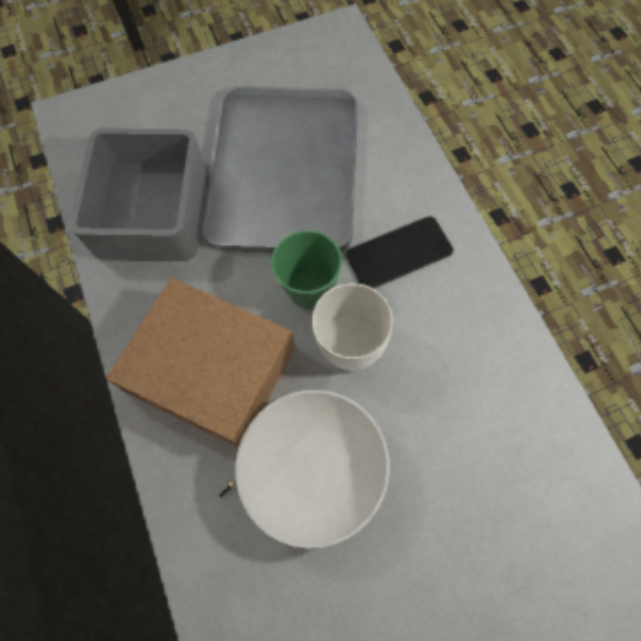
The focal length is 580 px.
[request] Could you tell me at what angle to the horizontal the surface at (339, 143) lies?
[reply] 0 degrees
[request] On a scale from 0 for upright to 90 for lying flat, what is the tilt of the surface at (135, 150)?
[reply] 0 degrees
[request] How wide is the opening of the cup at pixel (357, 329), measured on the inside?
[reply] 9.3 cm
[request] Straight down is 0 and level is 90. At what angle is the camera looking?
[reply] 22 degrees
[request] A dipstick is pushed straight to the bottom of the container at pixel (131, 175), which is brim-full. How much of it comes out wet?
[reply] 6.5 cm
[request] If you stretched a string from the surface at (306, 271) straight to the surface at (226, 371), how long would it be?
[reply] 19.4 cm
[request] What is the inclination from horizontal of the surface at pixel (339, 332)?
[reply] 0 degrees
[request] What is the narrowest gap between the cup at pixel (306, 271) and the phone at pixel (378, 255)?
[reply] 3.2 cm
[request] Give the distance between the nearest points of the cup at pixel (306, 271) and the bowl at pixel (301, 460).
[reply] 11.6 cm
